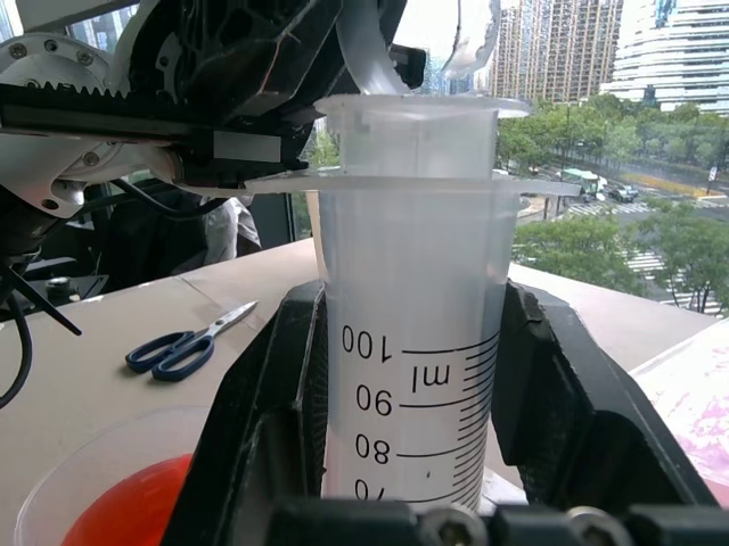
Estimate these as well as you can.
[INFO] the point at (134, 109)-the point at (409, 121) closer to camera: point at (409, 121)
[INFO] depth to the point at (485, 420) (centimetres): 8.7
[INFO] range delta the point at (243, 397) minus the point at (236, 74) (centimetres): -2.6
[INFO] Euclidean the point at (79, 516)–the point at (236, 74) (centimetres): 20.5
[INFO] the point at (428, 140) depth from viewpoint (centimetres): 7.1
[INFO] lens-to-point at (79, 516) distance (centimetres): 19.5
